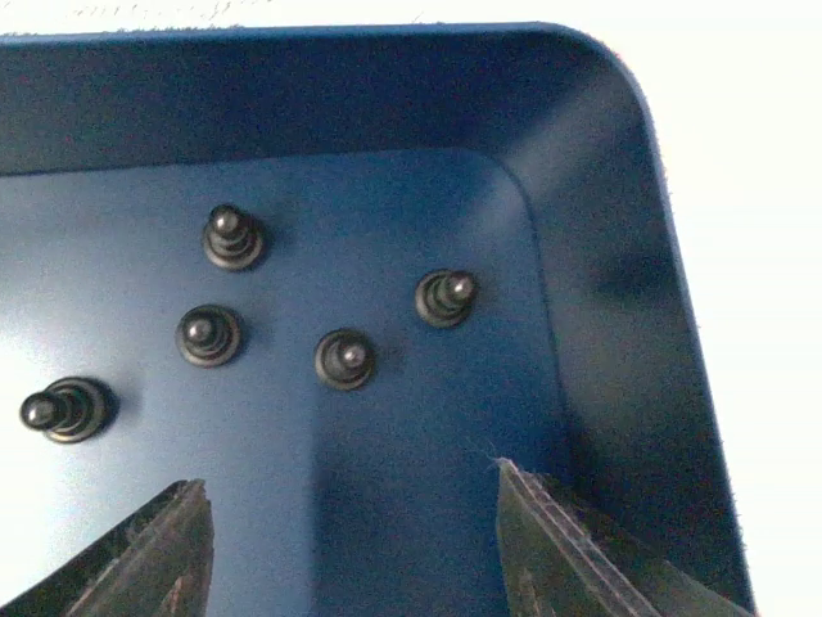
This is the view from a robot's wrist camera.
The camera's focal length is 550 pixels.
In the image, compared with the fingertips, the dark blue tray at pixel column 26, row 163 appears higher.
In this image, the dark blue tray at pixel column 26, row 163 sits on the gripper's left.
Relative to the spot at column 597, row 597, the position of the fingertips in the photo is higher.
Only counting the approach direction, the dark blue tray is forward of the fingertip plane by 0.063 metres.
